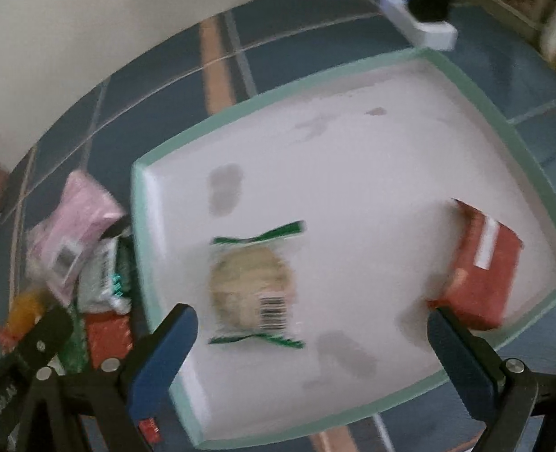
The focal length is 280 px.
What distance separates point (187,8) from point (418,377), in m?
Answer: Roughly 0.541 m
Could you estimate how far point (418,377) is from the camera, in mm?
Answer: Roughly 135 mm
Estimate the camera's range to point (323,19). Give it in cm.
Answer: Roughly 28.0 cm
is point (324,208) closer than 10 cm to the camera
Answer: No
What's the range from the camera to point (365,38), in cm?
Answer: Roughly 25.0 cm
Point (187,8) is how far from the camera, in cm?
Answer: Roughly 33.1 cm
